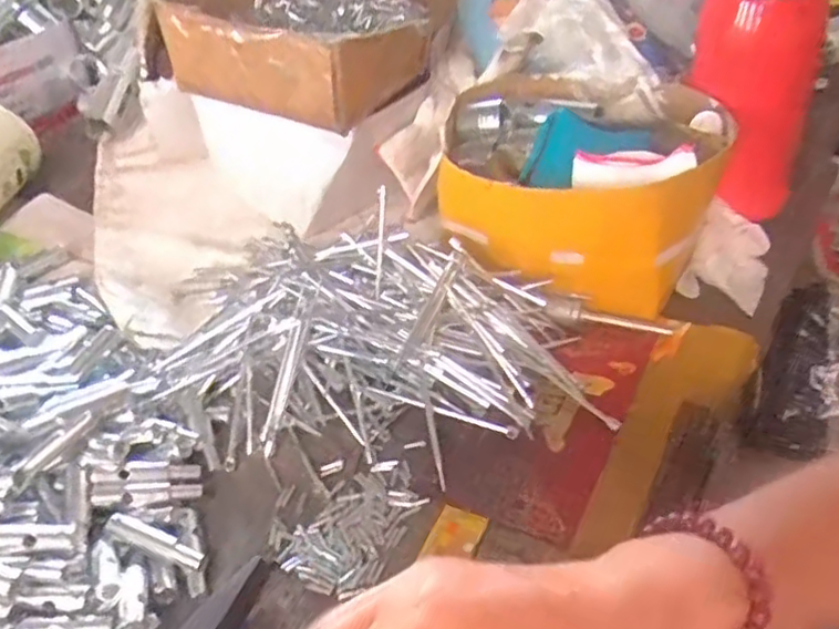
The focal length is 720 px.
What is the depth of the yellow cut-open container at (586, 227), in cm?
47.7
